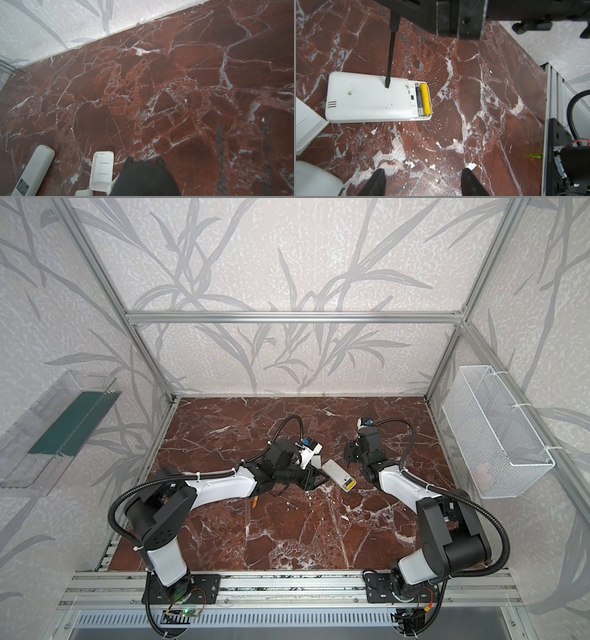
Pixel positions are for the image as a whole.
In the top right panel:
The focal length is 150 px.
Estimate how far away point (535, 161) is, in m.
0.290
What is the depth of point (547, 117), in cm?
36.8
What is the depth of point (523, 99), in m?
0.354
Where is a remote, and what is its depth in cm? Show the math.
Pixel: (368, 96)
Endpoints: (326, 97), (430, 97)
Apparent span = 430 - 326 = 104 px
True span ≈ 12.4 cm
Distance = focal length * true span / apparent span = 150 * 12.4 / 104 = 17.9 cm
